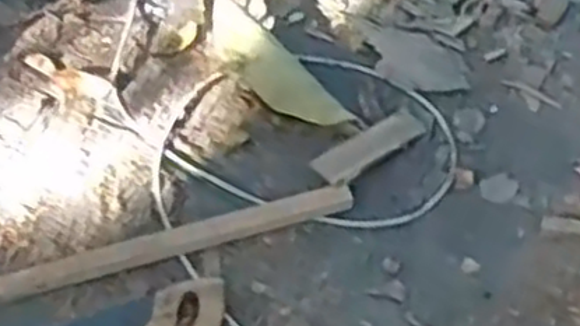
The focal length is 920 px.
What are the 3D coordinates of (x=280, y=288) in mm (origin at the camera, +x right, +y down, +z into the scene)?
(-18, 215, 1586)

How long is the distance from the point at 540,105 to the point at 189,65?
0.694m

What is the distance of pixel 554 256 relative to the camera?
1614mm

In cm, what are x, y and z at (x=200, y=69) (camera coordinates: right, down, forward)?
(-17.8, -18.6, 180.4)

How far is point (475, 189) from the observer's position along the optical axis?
66.75 inches

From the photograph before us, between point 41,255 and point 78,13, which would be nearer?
point 41,255

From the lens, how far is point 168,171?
1695 millimetres

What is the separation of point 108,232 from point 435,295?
57.4 centimetres

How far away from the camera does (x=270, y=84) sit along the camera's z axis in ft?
5.823

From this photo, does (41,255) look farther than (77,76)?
No

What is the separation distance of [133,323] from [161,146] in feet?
1.216

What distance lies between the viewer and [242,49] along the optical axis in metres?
1.794

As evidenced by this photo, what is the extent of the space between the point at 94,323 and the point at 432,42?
0.886 metres

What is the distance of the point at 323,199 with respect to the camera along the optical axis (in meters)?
1.657

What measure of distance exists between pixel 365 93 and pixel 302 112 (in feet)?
0.453

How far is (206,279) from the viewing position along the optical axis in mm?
1564

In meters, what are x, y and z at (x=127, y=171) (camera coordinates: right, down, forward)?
(-0.299, 0.015, 1.675)

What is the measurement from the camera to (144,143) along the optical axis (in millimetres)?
1724

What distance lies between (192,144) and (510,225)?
599 millimetres

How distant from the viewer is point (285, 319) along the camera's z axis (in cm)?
155.6
